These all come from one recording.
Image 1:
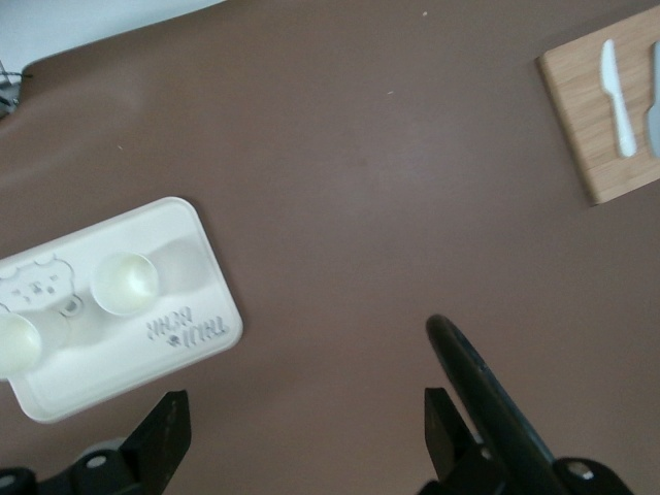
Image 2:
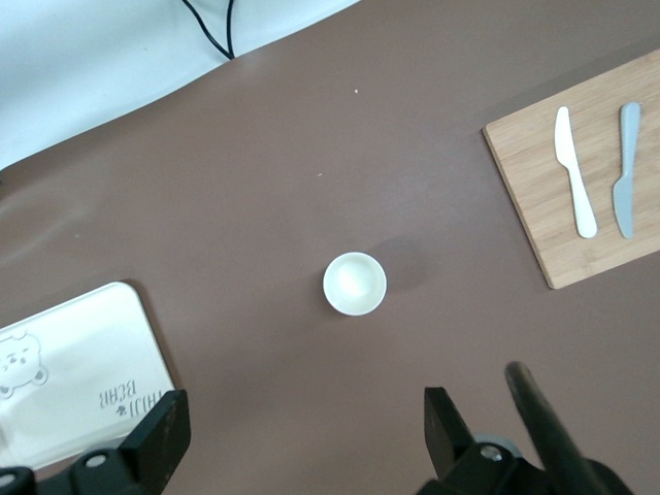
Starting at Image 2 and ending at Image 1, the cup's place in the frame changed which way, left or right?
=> left
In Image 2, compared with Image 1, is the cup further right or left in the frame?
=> right
